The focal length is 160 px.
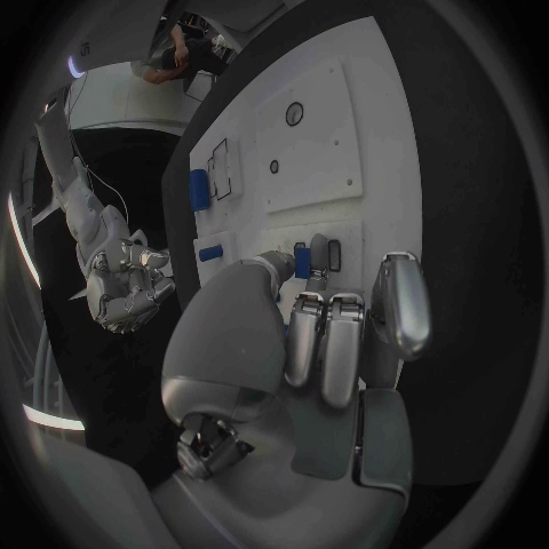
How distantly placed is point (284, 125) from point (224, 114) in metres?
0.143

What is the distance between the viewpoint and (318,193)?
13.1 centimetres

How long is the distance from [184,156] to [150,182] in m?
1.297

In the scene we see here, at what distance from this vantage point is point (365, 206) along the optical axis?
114 millimetres

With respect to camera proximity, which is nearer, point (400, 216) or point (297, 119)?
point (400, 216)

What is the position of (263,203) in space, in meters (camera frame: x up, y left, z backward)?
(0.067, 0.014, -0.175)

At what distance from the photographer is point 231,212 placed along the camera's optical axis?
0.229m

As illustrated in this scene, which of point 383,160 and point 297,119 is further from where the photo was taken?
point 297,119

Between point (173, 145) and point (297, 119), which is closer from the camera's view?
point (297, 119)

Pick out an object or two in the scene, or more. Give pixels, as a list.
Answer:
- peg (302, 261)

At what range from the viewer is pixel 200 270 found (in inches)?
12.35

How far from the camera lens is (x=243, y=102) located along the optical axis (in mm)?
170

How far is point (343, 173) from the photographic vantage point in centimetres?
11.1

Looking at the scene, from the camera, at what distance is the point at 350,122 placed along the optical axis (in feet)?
0.315

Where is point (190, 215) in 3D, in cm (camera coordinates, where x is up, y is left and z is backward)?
(11.8, 21.5, -34.6)

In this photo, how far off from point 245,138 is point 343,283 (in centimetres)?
19.3

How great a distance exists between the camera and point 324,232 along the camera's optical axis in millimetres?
136

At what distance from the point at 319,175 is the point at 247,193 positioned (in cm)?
10.8
